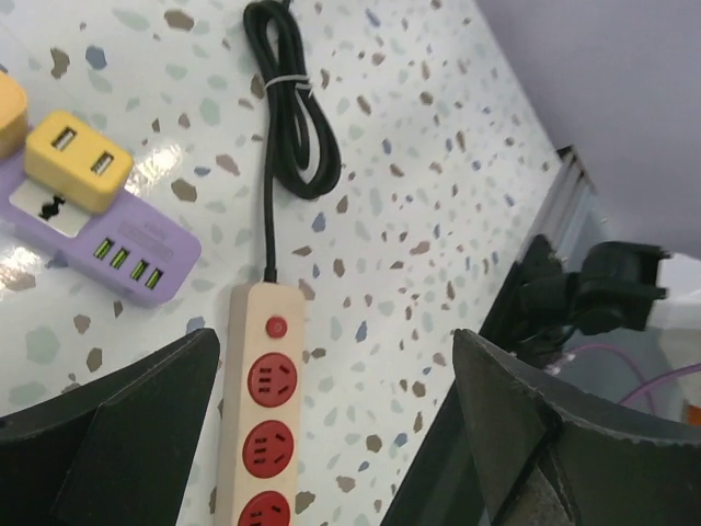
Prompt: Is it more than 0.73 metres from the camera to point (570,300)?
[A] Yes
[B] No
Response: B

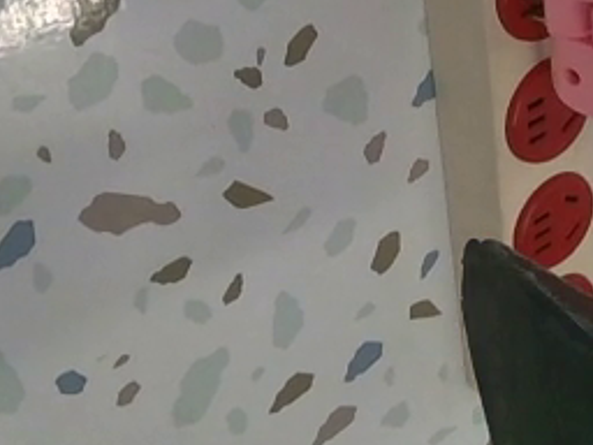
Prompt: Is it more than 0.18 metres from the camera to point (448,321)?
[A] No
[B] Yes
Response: B

